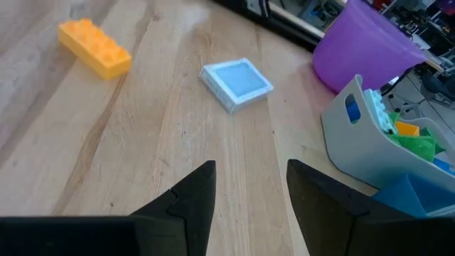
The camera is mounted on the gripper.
Q: How wide should I open the fingers to get around the orange brick at (82, 38)?
A. 19 mm B. 11 mm C. 34 mm D. 59 mm
A: C
Q: So how far away from us is the orange brick at (82, 38) in this picture?
A. 23 mm B. 218 mm C. 104 mm D. 49 mm
A: B
